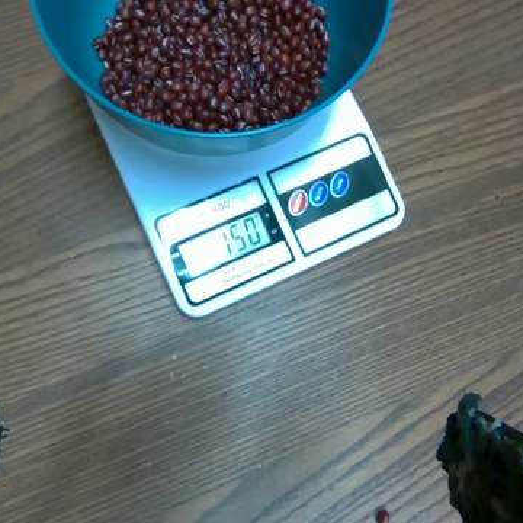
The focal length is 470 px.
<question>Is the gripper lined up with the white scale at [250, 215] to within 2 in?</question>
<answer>yes</answer>
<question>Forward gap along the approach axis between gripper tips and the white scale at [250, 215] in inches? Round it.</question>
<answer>The forward distance from the fingertips along the gripper's pointing direction to the white scale at [250, 215] is 8 in.</answer>
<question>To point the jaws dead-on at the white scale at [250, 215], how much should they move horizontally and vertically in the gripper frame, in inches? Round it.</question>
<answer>The sideways and vertical offset from the gripper's axis to the white scale at [250, 215] is 1 in right and 1 in down.</answer>
